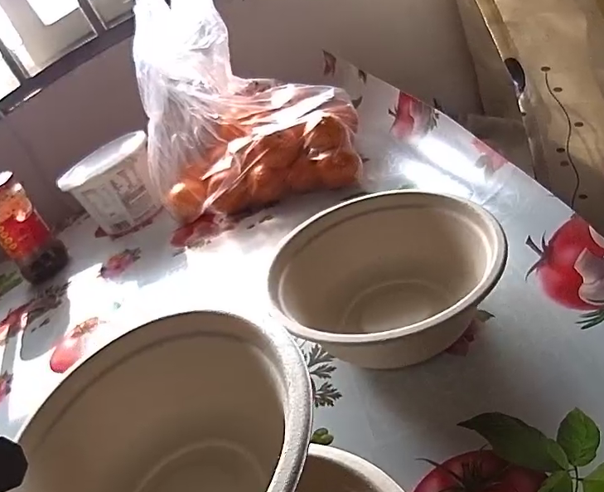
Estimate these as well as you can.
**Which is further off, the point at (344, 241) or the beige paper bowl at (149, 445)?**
the point at (344, 241)

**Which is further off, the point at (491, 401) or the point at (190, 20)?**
the point at (190, 20)

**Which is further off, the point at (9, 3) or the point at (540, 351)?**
the point at (9, 3)

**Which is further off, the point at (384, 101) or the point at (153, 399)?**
the point at (384, 101)

